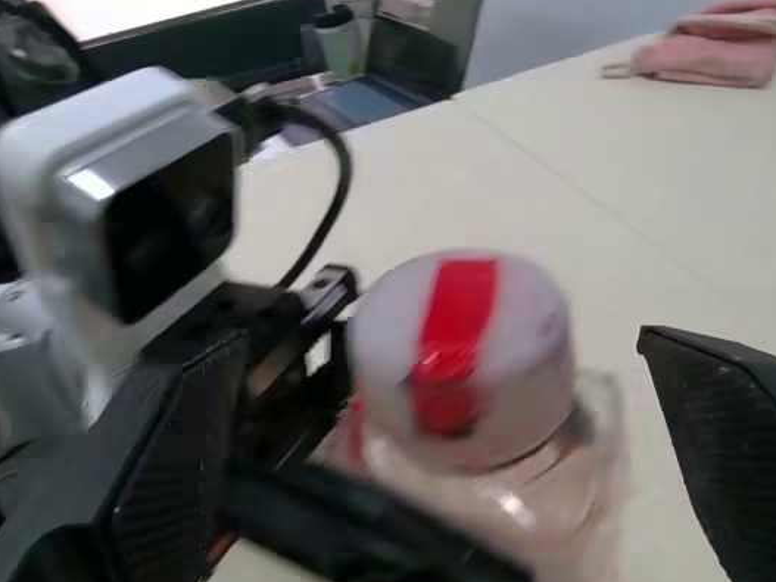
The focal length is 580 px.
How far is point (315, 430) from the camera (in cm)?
16.8
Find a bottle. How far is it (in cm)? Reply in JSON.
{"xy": [474, 419], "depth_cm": 8.7}
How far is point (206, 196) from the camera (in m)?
0.137
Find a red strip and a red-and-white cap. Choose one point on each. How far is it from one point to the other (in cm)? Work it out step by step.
Red strip: pixel (464, 285), depth ≈ 9.6 cm
Red-and-white cap: pixel (461, 333), depth ≈ 8.7 cm
Difference in the image plane ≈ 0.8 cm
Depth difference = 9.6 - 8.7 = 0.9 cm
Distance = sqrt(difference in the image plane^2 + depth difference^2) = sqrt(0.8^2 + 0.9^2) = 1.2 cm
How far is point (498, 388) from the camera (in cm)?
8.5
